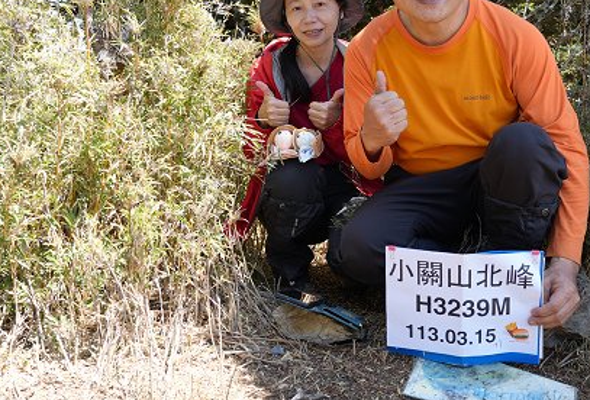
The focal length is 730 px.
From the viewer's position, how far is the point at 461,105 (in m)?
2.79

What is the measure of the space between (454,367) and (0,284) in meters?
1.65

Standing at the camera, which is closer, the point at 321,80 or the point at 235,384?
the point at 235,384

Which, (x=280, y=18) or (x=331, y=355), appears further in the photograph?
(x=280, y=18)

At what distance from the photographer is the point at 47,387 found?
8.27 ft

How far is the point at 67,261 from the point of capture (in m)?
2.63

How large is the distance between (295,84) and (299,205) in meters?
0.55

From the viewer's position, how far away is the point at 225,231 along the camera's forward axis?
10.0 ft

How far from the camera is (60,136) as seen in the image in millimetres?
2685

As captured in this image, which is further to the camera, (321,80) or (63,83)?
(321,80)

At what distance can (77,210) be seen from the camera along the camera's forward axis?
2844 millimetres

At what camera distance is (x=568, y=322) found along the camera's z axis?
8.86 feet

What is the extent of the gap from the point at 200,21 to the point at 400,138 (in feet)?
3.49

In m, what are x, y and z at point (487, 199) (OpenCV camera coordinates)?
(0.72, 0.00, 2.70)

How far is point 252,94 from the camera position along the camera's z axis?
3183mm

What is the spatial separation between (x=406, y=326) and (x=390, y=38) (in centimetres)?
111

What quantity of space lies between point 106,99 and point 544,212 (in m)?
1.69

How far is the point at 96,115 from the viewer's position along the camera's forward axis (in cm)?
284

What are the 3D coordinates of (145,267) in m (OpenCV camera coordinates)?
(-0.54, 0.24, 2.73)

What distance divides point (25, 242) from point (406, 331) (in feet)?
4.57

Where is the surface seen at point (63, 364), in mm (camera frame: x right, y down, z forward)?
(-786, 558, 2613)
